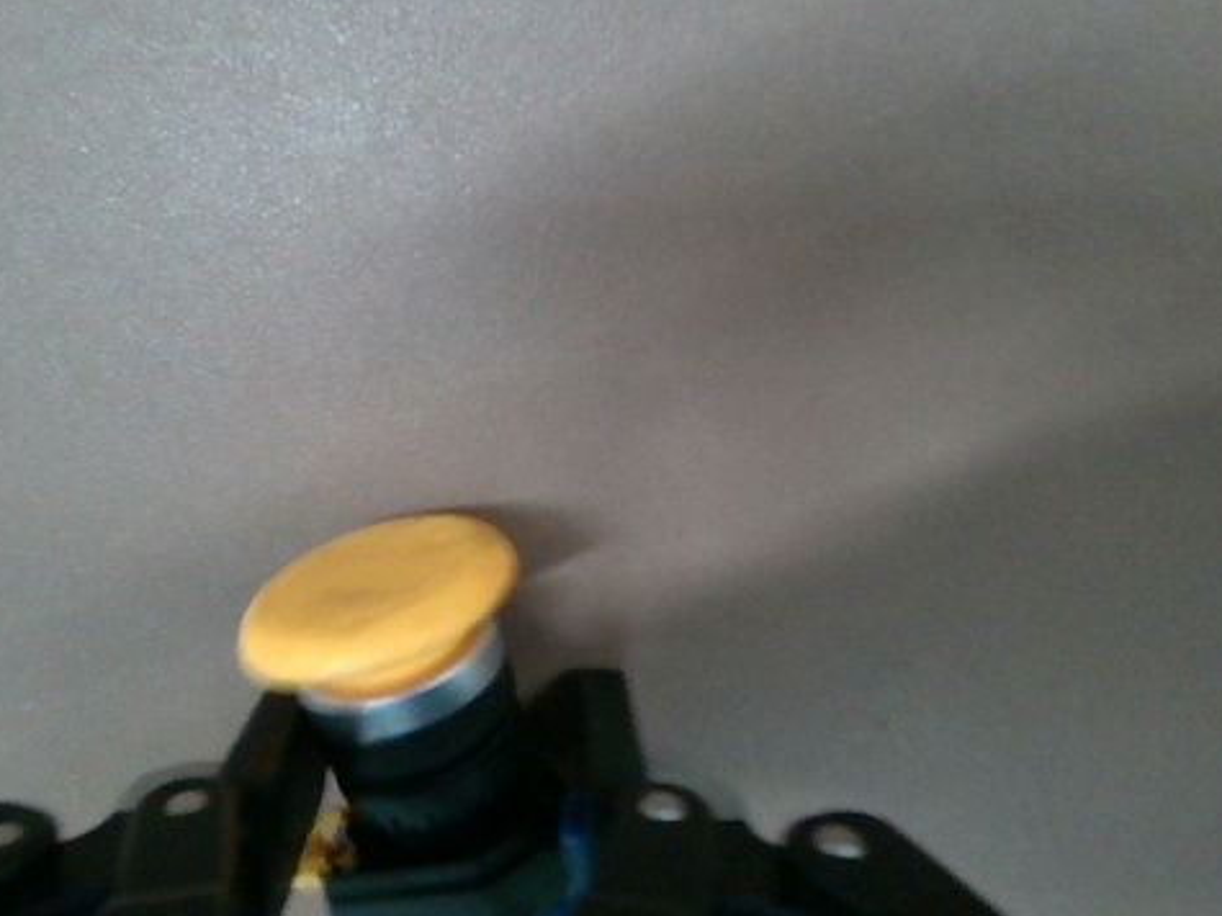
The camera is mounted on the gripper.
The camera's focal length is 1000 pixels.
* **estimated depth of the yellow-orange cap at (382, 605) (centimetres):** 13.5
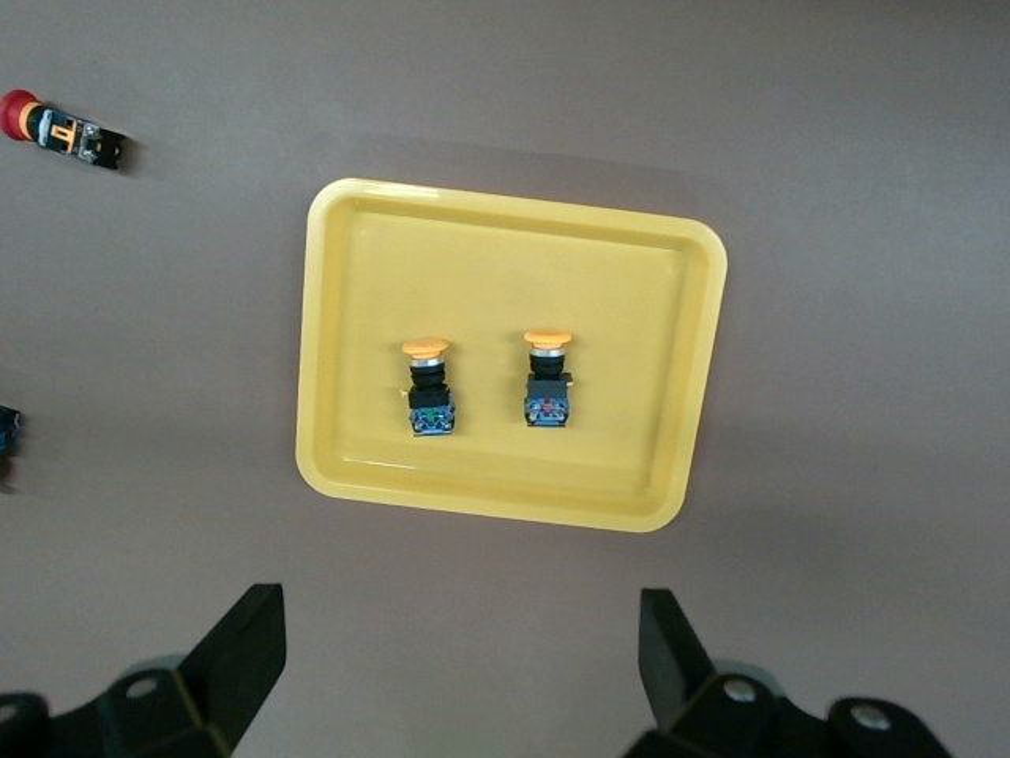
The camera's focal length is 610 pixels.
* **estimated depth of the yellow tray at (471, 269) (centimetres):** 51.2
